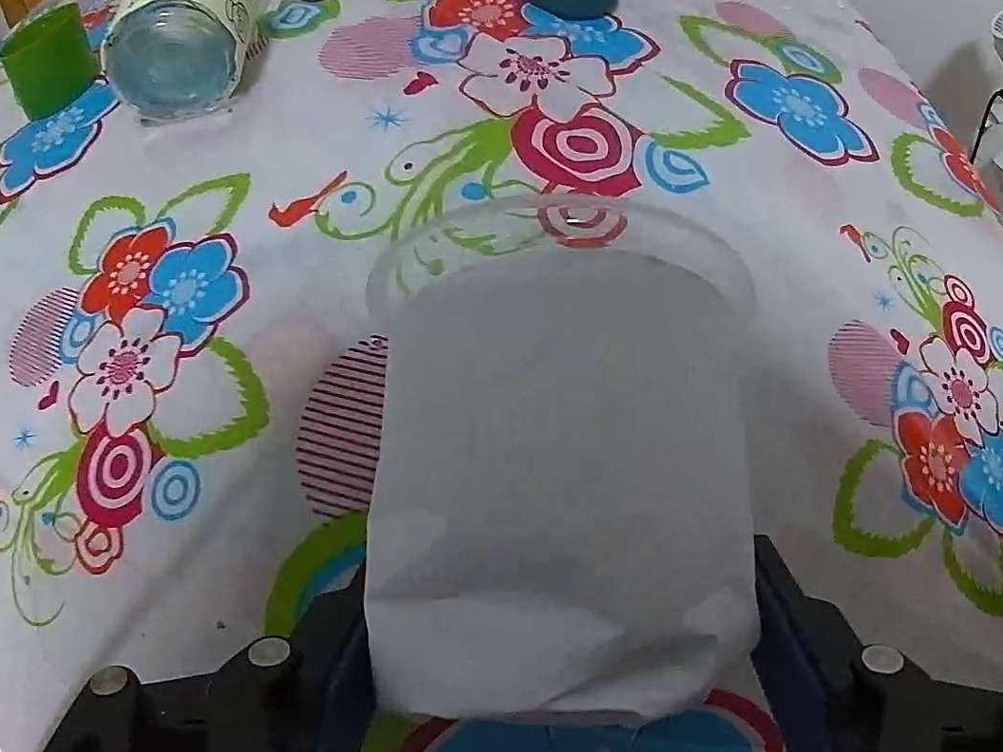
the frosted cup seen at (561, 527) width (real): 61 millimetres
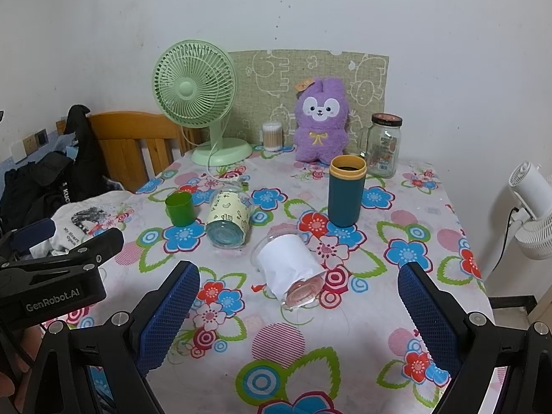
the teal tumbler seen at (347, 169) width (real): 55 millimetres
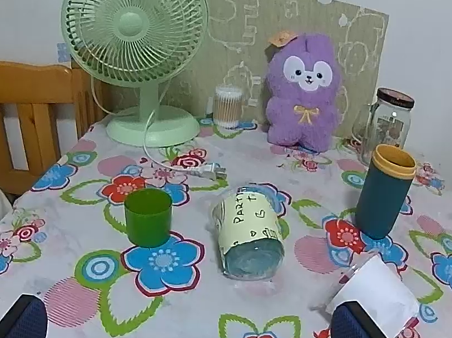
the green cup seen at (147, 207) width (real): 47 millimetres
